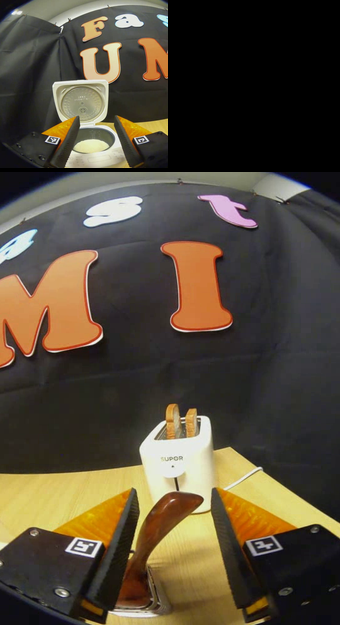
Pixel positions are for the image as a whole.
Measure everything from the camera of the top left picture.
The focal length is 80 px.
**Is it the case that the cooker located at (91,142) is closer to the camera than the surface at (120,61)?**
yes

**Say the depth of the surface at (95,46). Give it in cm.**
57.7 centimetres

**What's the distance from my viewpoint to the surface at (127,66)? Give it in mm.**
446 millimetres

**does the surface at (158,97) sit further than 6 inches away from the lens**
yes

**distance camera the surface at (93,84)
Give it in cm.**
34.7 centimetres

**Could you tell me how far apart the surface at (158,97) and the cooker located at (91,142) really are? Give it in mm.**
516 millimetres

